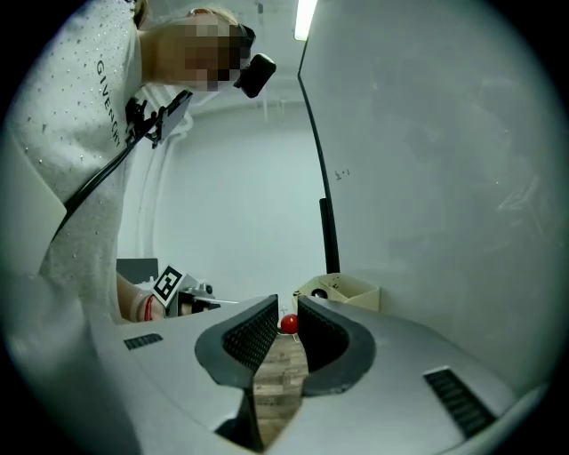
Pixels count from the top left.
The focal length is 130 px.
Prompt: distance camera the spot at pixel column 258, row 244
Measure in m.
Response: About 1.578 m.

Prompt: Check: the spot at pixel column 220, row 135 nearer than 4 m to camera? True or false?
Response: True.

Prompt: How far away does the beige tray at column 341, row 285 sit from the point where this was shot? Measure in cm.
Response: About 24.0 cm.

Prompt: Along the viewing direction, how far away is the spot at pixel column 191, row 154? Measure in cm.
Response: About 170.3 cm.

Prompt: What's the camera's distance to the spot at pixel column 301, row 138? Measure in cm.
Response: About 184.0 cm.

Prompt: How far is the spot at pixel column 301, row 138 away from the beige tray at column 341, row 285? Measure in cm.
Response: About 218.9 cm.

